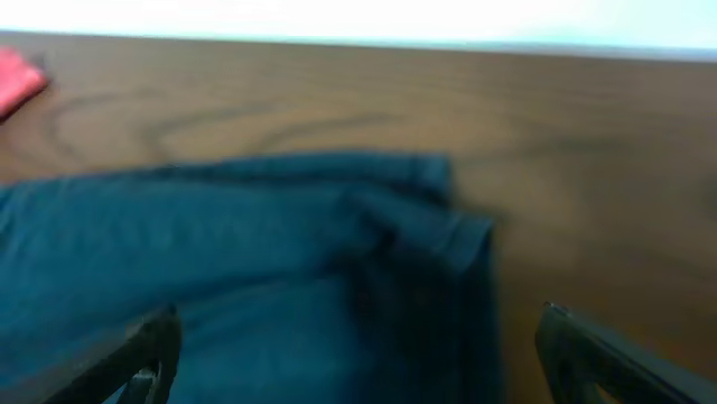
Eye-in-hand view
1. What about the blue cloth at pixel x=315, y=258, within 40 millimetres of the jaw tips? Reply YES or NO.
NO.
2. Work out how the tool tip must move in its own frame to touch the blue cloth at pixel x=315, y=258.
Left: 22 millimetres / down: 37 millimetres / forward: 90 millimetres.
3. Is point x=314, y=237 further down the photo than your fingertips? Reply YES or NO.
NO.
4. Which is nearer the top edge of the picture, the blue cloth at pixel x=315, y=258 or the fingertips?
The blue cloth at pixel x=315, y=258.
